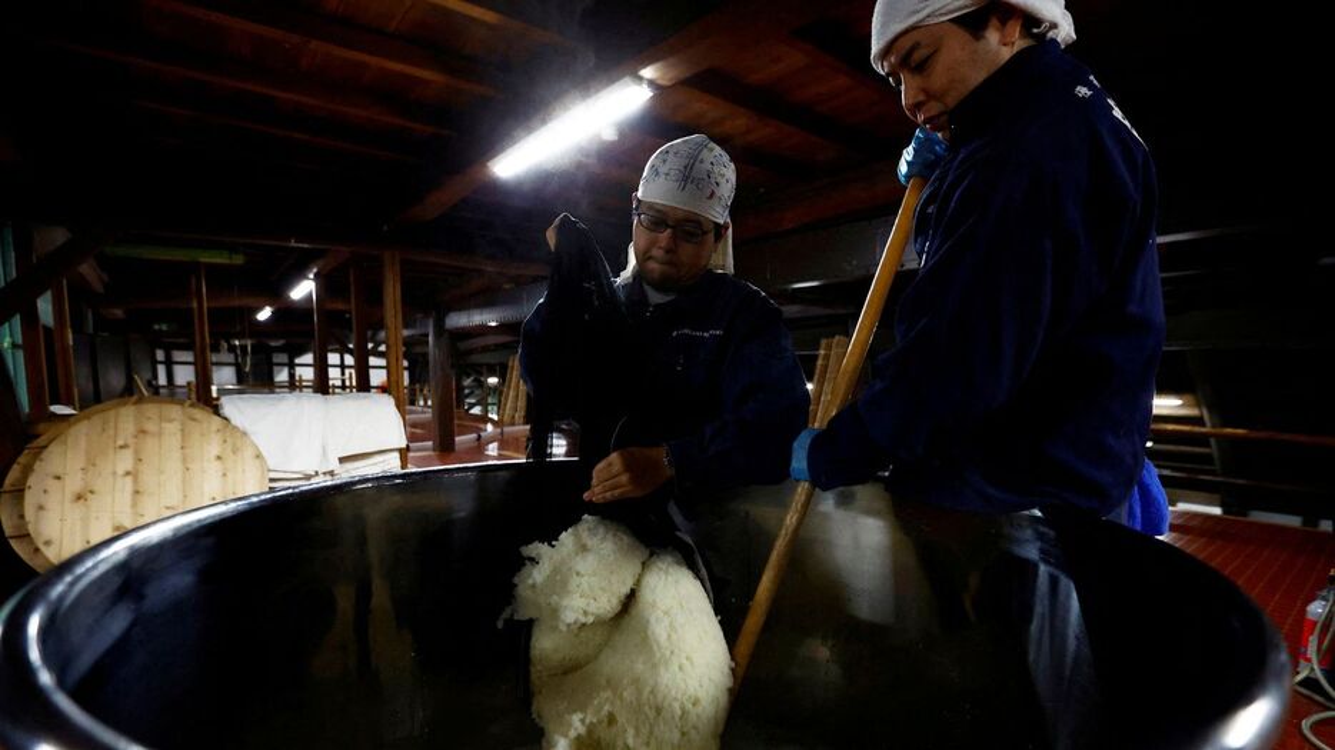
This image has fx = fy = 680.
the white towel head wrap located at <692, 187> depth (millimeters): 1457
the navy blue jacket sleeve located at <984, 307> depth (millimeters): 819
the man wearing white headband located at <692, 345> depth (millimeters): 1470
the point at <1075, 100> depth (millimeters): 862
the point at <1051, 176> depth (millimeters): 814
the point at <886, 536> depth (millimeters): 1287
